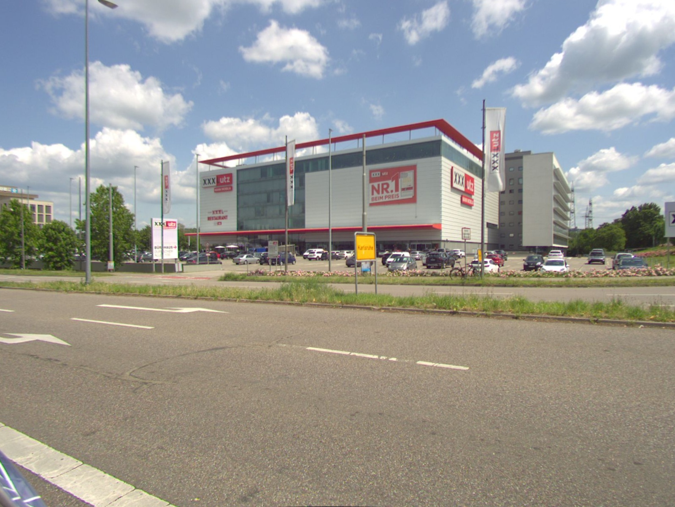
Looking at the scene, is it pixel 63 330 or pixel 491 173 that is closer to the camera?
pixel 63 330

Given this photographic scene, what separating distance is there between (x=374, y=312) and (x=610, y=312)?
4.41m

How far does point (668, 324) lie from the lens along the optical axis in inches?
266

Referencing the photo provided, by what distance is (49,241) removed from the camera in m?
55.9

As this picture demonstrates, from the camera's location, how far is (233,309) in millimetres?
10293

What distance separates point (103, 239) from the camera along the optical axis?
48.3 meters

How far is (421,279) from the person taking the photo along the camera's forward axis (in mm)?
23912

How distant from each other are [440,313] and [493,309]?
1.02 meters

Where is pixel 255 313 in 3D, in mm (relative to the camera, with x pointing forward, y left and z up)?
(9564, 1858, -1322)

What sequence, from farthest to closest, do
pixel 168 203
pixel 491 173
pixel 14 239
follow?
pixel 14 239, pixel 168 203, pixel 491 173

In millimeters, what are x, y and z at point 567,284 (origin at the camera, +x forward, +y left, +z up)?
(19441, -10543, -1404)

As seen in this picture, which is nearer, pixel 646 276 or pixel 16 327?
pixel 16 327

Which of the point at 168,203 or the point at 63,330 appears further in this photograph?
the point at 168,203

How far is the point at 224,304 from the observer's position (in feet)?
36.7

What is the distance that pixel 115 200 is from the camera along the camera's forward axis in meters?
50.8

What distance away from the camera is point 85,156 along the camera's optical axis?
690 inches

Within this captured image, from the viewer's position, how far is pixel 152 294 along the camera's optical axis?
14.0 m

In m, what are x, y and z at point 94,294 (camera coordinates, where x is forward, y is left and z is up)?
(15.46, 9.00, -1.47)

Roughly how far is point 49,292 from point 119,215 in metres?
35.3

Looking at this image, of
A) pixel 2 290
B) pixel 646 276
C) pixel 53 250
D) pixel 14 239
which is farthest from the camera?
pixel 14 239

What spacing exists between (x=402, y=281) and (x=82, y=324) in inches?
698

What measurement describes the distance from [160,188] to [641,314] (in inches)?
1685

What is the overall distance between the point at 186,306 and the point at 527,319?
26.5ft
